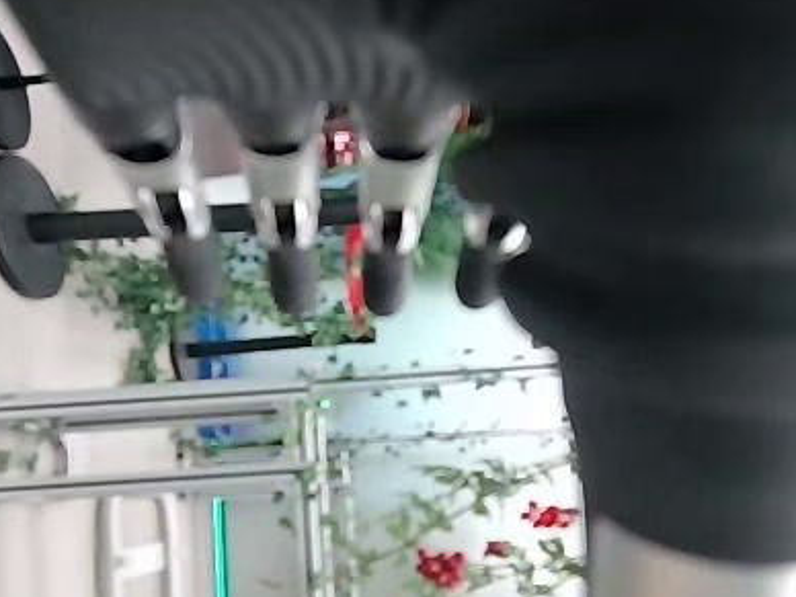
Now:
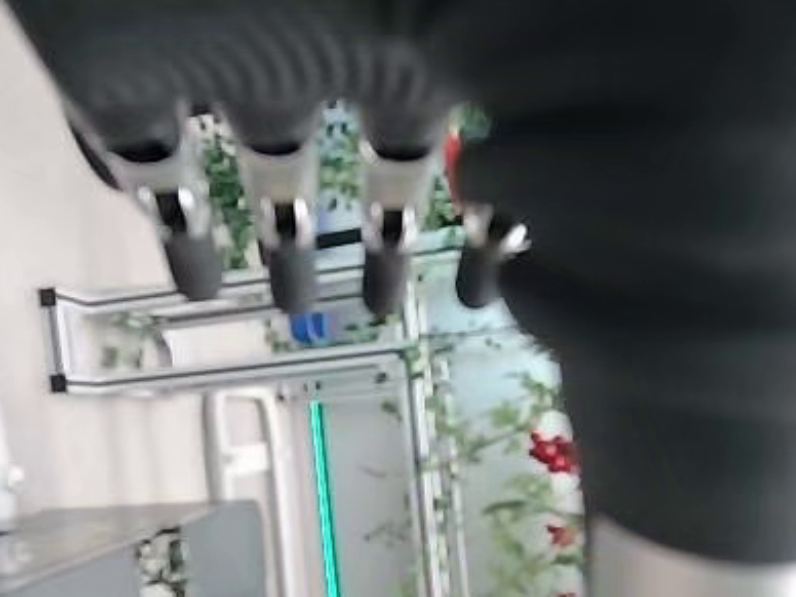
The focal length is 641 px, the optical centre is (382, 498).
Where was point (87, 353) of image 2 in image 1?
out of view
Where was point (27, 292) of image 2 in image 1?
out of view
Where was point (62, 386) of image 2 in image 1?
out of view
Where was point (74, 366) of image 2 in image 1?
out of view
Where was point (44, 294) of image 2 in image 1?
out of view
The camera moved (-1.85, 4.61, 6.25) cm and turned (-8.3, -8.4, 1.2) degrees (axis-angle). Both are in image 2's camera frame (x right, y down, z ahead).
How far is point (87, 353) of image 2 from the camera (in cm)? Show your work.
Match in image 1: out of view, so can't triangulate
Depth by eye ≈ 156.4 cm
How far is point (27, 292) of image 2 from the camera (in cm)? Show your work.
Match in image 1: out of view, so can't triangulate
Depth by eye ≈ 134.7 cm
